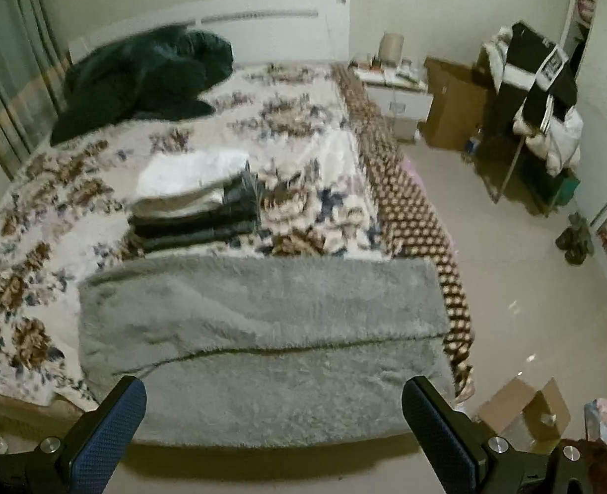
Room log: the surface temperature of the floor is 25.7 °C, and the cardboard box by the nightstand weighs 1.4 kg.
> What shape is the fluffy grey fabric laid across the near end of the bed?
It is roughly a wide rectangle.
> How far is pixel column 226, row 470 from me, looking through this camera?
roughly 93.8 centimetres
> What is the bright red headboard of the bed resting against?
The headboard is white, not red; it's against the wall.
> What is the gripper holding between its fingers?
Nothing appears to be gripped.
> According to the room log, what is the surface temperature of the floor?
25.7 °C
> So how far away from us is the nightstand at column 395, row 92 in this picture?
roughly 182.7 centimetres
